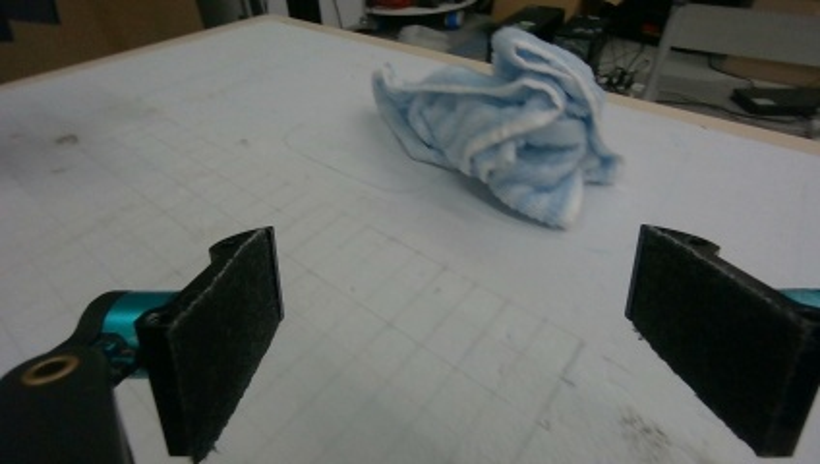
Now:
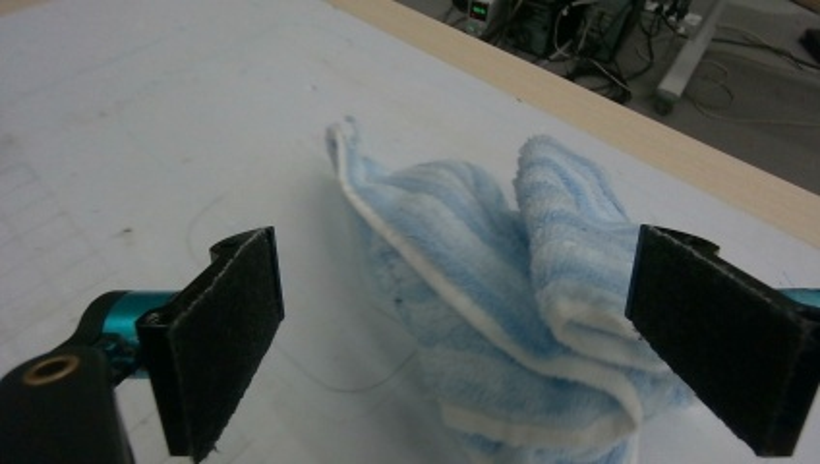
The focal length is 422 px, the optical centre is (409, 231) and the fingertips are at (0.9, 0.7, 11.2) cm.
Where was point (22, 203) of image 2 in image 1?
[171, 134]
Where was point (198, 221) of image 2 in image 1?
[290, 134]
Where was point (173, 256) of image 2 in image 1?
[276, 148]
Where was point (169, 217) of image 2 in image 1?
[269, 133]
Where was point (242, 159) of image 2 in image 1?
[312, 109]
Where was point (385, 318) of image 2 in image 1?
[421, 162]
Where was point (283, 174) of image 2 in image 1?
[341, 113]
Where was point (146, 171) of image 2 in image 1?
[248, 116]
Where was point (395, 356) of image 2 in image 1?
[430, 176]
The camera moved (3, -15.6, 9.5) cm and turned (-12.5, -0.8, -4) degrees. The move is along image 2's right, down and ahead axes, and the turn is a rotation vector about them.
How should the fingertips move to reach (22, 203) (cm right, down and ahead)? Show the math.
In image 1: (171, 134)
Lens distortion: small
With the camera's turn undone = (171, 134) rotated by (12.5, 0.8, 4) degrees = (170, 13)
Shift in y = 13 - 203 = -190 px
Pixels from centre = 13 - 231 = -218 px
Depth = (focal length · move down - pixels from centre · move ahead) / shift = (422 · (-15.6) - (-218) · 9.5) / (-190) = (-6583.2 - (-2071)) / (-190) = -4512.2 / (-190) = 23.7 cm
Right of the camera ≈ -22.0 cm
Down from the camera ≈ -1.6 cm
Offset = (right, down, depth) - fingertips = (-22.0, -1.6, 23.7) - (0.9, 0.7, 11.2) = (-22.9, -2.3, 12.5) cm
Between the fingers? no
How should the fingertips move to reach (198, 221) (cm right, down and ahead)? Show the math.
In image 1: (290, 134)
Lens distortion: small
With the camera's turn undone = (290, 134) rotated by (12.5, 0.8, 4) degrees = (298, 22)
Shift in y = 22 - 221 = -199 px
Pixels from centre = 22 - 231 = -209 px
Depth = (focal length · move down - pixels from centre · move ahead) / shift = (422 · (-15.6) - (-209) · 9.5) / (-199) = (-6583.2 - (-1985.5)) / (-199) = -4597.7 / (-199) = 23.1 cm
Right of the camera = (x - centre x) · depth / focal length = (198 - 409) · 23.1 / 422 = -11.6 cm
Down from the camera = (y - centre y) · depth / focal length = (221 - 231) · 23.1 / 422 = -0.5 cm
Offset = (right, down, depth) - fingertips = (-11.6, -0.5, 23.1) - (0.9, 0.7, 11.2) = (-12.5, -1.2, 11.9) cm
Between the fingers? no
